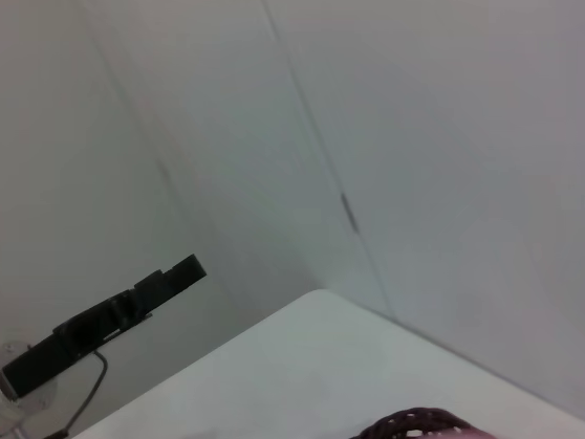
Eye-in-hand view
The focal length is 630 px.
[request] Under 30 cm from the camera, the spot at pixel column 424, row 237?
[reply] Nope.
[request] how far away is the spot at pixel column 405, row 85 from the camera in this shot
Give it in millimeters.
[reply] 442 mm.
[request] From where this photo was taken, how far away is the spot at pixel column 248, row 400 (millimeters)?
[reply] 670 mm.
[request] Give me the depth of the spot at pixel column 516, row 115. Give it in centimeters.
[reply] 36.4 cm.
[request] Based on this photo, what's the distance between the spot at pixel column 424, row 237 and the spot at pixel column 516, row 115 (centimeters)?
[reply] 18.3 cm.
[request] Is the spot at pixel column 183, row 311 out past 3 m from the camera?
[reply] Nope.
